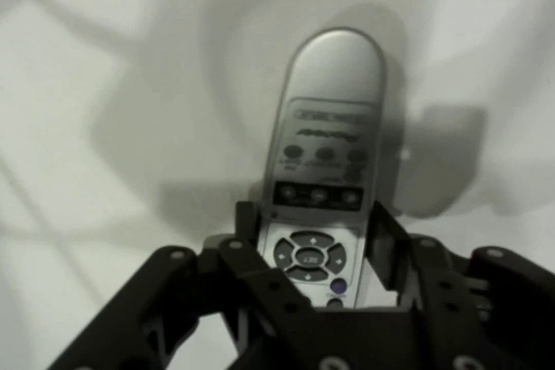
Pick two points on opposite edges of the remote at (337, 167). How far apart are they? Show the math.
Actual size ≈ 4.1 cm
Opposite edges: (268, 157), (375, 174)
Size in the image = √((375 − 268)² + (174 − 157)²) = 108 px
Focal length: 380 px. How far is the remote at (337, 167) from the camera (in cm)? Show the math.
Distance from the camera = focal length × actual size / size in the image = 380 × 4.1 / 108 = 14.4 cm
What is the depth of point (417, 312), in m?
0.093
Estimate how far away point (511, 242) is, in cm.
16.6
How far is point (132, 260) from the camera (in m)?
0.187
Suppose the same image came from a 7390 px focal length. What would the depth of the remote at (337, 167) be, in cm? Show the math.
Distance from the camera = focal length × actual size / size in the image = 7390 × 4.1 / 108 = 280.5 cm
